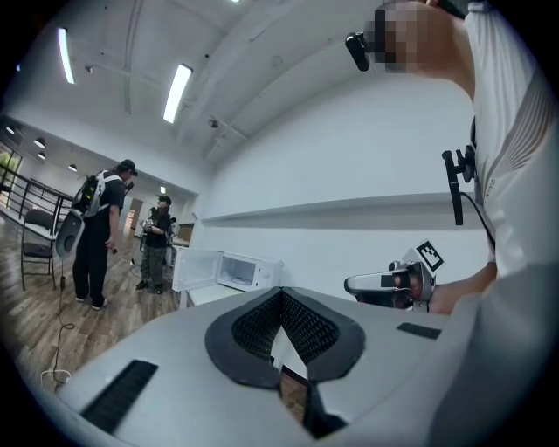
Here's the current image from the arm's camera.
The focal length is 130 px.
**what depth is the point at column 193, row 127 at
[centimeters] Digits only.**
232.3

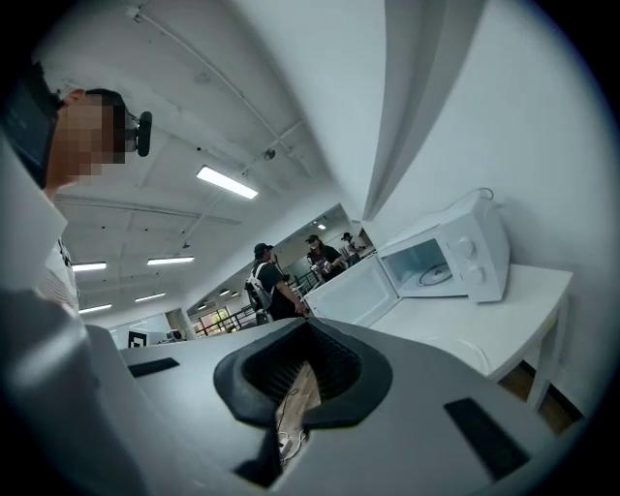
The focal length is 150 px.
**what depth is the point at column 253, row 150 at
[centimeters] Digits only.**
224.6

